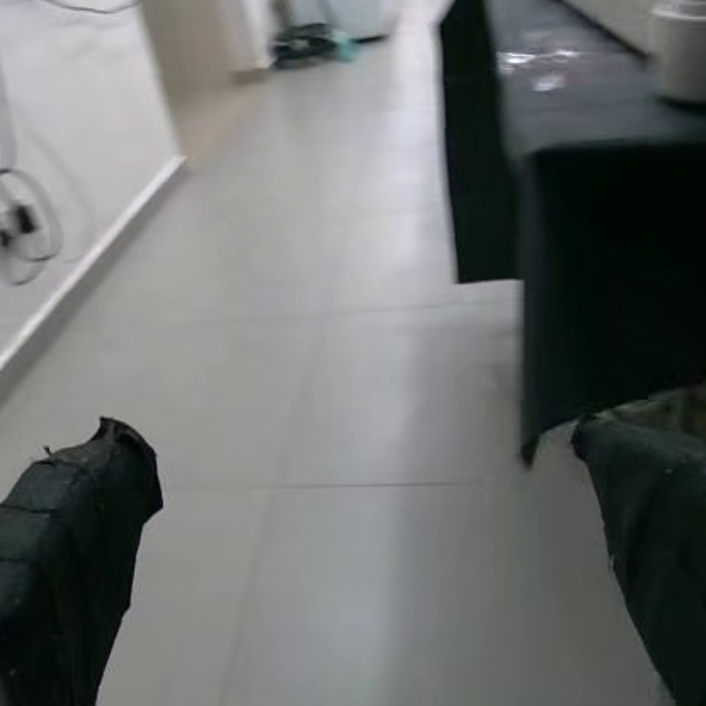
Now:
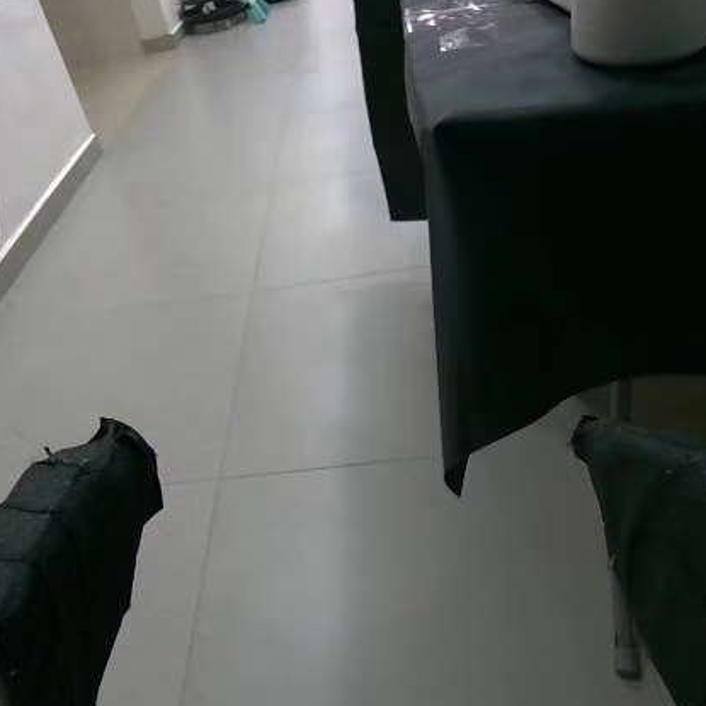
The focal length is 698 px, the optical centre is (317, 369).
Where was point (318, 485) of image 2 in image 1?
[372, 502]
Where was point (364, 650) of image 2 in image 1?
[405, 663]
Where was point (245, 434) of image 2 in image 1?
[304, 447]
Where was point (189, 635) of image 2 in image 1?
[236, 631]
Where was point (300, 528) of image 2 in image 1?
[350, 540]
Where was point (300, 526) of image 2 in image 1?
[350, 538]
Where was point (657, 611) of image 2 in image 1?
on the gripper
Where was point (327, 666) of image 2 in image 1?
[367, 674]
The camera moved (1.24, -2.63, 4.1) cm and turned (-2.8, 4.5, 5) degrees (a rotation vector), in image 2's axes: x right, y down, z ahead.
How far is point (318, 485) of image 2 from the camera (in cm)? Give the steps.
Match in image 1: (372, 502)
Lens distortion: small
Without the rotation = (372, 502) rotated by (2.8, -4.5, -5) degrees = (327, 464)
Parallax in y = 464 − 485 = -21 px
Pixels from centre = 464 − 369 = 95 px
Depth = (focal length × move down − pixels from centre × move ahead) / parallax = (698 × (-2.63) − 95 × 4.1) / (-21) = (-1835.74 − 389.5) / (-21) = -2225.24 / (-21) = 106.0 cm
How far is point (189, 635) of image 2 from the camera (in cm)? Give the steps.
Match in image 1: (236, 631)
Lens distortion: small
Without the rotation = (236, 631) rotated by (2.8, -4.5, -5) degrees = (203, 604)
Parallax in y = 604 − 635 = -31 px
Pixels from centre = 604 − 369 = 235 px
Depth = (focal length × move down − pixels from centre × move ahead) / parallax = (698 × (-2.63) − 235 × 4.1) / (-31) = (-1835.74 − 963.5) / (-31) = -2799.24 / (-31) = 90.3 cm
